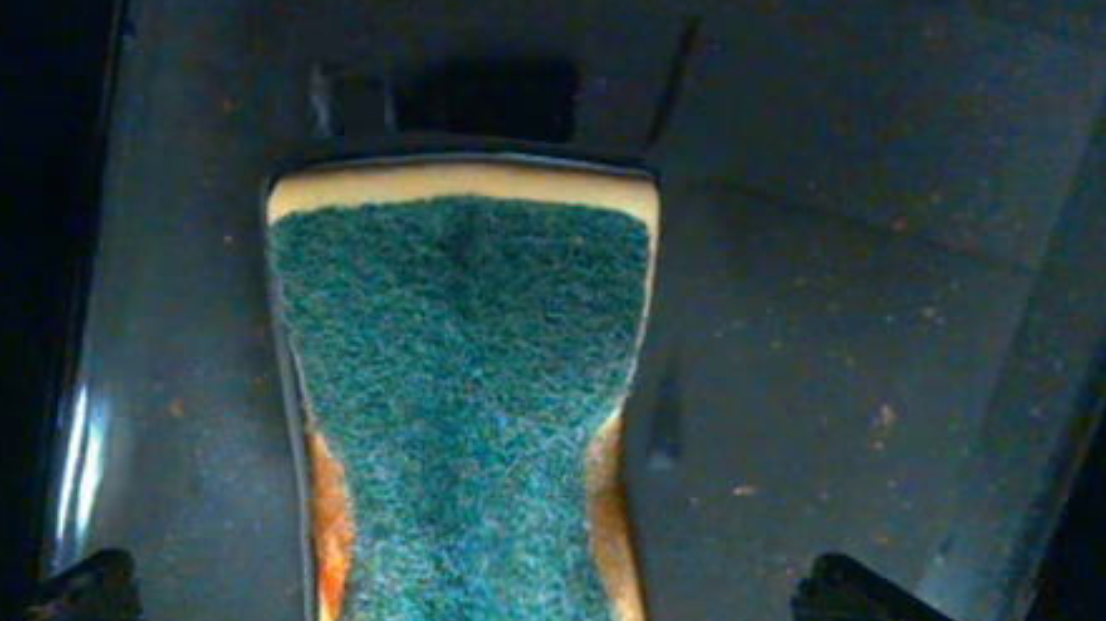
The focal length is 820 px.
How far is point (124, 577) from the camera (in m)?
0.094
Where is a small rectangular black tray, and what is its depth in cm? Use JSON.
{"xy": [868, 307], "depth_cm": 13.9}
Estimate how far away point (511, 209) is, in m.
0.106
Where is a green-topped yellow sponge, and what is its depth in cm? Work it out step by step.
Pixel: (466, 458)
Opposite edges: (305, 457), (619, 457)
Size in the image = 619 - 305 = 314 px
Actual size ≈ 4.4 cm
Depth = focal length · actual size / size in the image = 820 · 4.4 / 314 = 11.5 cm
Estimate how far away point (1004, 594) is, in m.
0.150
